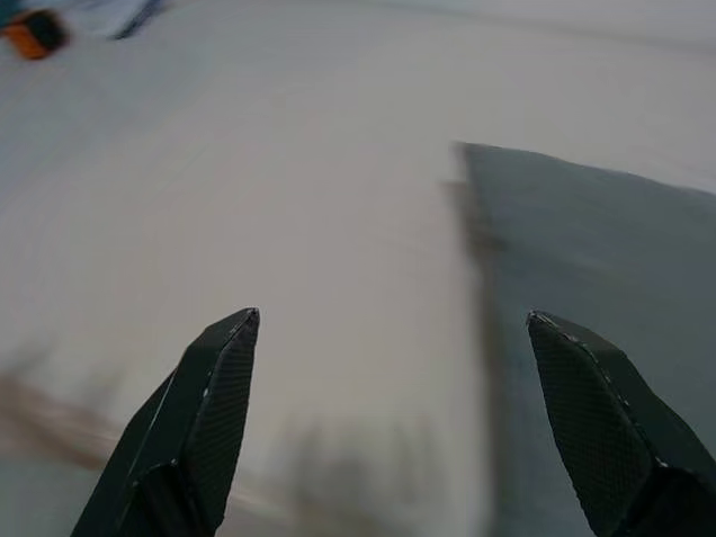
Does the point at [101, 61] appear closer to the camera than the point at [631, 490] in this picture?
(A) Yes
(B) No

(B)

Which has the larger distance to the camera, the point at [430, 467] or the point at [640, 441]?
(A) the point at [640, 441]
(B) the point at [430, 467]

(B)

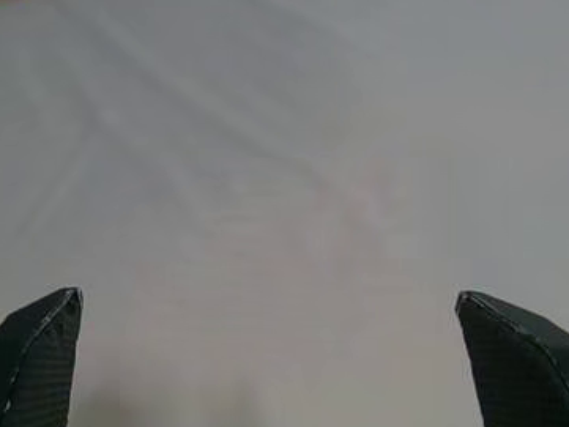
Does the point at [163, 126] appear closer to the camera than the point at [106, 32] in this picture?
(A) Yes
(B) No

(A)

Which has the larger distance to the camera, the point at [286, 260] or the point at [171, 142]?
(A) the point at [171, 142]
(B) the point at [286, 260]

(A)

